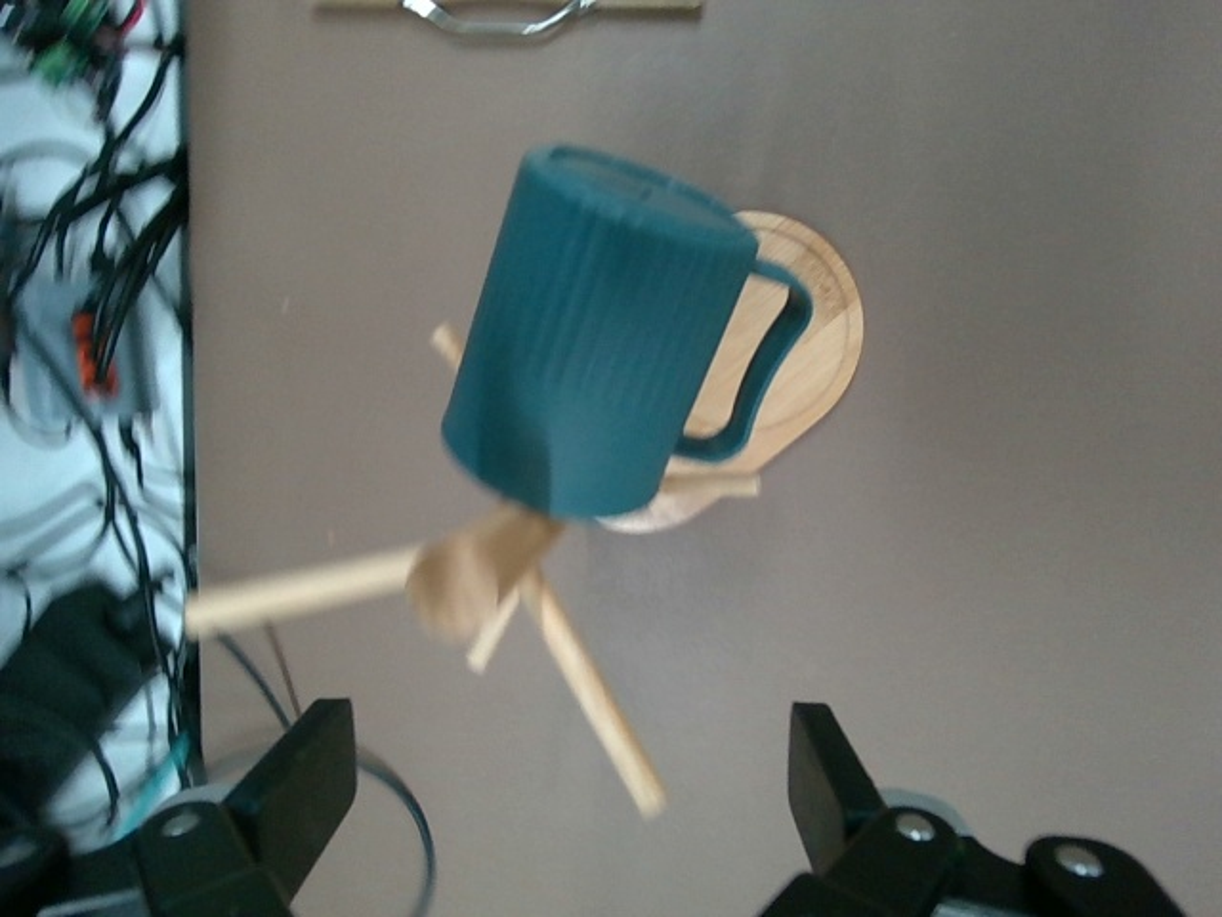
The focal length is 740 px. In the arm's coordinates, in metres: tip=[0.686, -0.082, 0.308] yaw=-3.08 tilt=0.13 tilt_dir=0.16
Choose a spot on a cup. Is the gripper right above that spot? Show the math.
Cup: at (621, 268)
Spot straight below the gripper: (664, 518)
Gap right in the image ≈ 0.007 m (as if seen from straight overhead; perspective puts the point's pixel left of the landing spot)
Gap up in the image ≈ 0.112 m
Image right, in the arm's axes = (cos(yaw), sin(yaw)) = (cos(-3.08), sin(-3.08)) = (-0.998, -0.062)
Image up, in the arm's axes = (-sin(yaw), cos(yaw)) = (0.062, -0.998)
Move = gap right × image right + gap up × image up = 0.007 × (-0.998, -0.062) + 0.112 × (0.062, -0.998) = (0.000, -0.112) m
New position = tip + move = (0.686, -0.082) + (0.000, -0.112) = (0.686, -0.194) m
Length of the move = √(0.000² + (-0.112)²) = 0.112 m
Lined up (within 0.02 m)? 0.112 ≥ 0.02, so no
